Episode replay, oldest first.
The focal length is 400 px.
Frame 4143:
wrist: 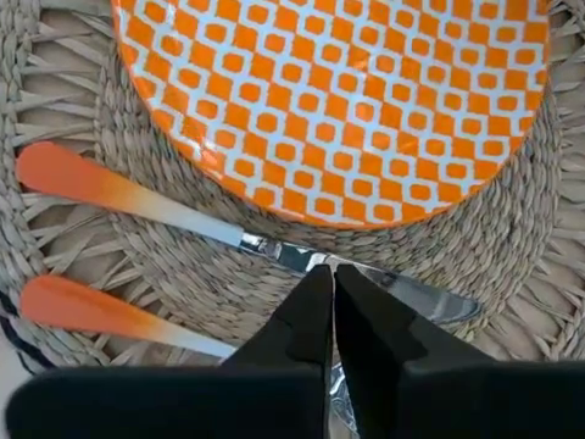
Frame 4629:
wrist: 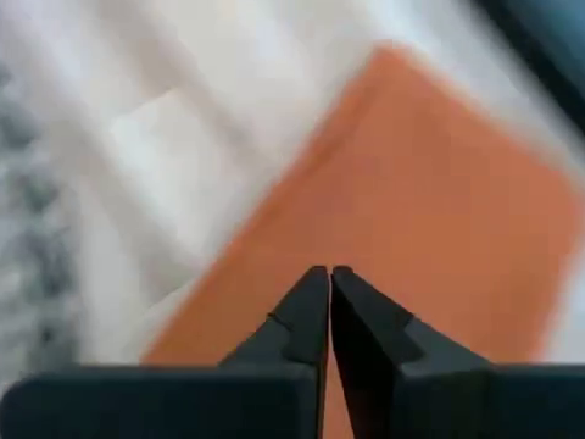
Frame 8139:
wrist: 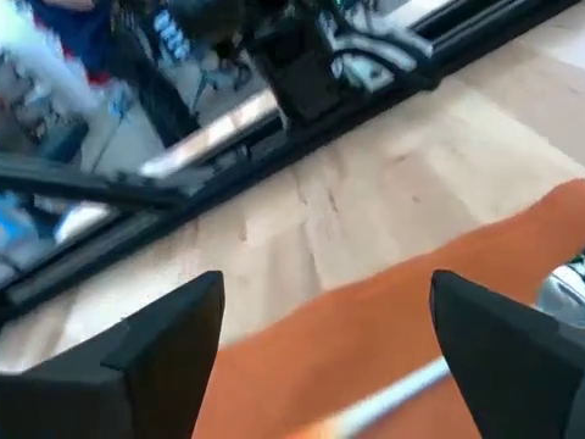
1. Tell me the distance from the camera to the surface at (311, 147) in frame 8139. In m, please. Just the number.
0.306
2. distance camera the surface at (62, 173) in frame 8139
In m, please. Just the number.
0.307
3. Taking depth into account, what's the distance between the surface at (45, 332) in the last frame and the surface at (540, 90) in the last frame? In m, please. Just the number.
0.413
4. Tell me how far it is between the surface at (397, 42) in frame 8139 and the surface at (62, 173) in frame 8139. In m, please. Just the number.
0.271
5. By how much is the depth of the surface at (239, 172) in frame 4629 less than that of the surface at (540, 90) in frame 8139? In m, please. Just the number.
0.051
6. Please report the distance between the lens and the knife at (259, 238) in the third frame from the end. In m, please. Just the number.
0.190
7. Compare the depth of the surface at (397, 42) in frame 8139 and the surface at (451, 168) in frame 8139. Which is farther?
surface at (397, 42) in frame 8139
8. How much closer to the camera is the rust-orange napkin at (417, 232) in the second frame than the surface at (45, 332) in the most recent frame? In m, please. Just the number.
0.173
